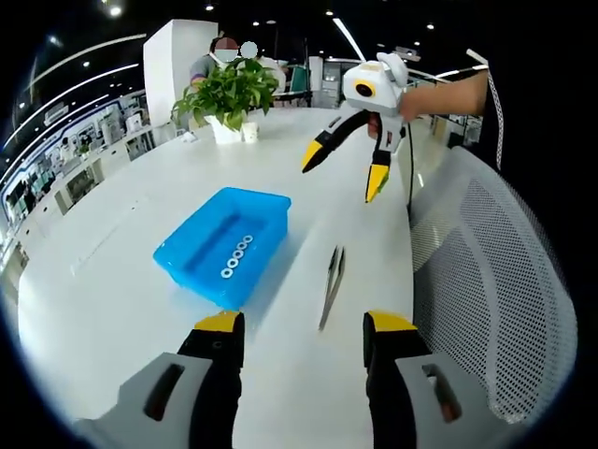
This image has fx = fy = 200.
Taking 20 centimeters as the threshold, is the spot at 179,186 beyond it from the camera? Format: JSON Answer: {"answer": true}
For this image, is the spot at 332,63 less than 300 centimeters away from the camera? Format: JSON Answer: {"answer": false}
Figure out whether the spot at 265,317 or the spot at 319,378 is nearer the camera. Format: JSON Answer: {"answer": "spot at 319,378"}
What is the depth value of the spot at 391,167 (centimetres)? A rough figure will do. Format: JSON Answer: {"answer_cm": 51}
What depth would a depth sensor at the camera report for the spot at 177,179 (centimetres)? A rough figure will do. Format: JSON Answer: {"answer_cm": 46}
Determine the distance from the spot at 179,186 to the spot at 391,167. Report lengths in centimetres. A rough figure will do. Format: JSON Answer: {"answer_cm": 58}
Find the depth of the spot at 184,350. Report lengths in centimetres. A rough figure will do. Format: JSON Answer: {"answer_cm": 6}
